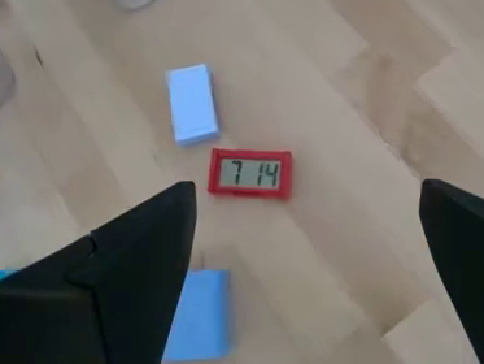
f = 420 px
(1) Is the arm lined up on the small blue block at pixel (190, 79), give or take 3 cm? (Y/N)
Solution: N.
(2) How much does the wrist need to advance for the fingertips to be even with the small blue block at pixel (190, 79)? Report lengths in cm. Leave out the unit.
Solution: 25
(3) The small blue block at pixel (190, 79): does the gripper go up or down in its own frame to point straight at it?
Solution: down
